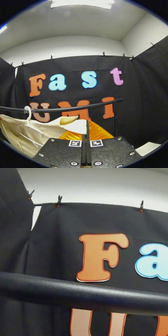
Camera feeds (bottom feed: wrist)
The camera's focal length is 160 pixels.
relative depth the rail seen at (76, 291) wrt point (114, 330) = -0.614 m.
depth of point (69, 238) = 1.007 m.
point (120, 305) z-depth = 0.098 m.
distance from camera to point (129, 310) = 0.100 m.
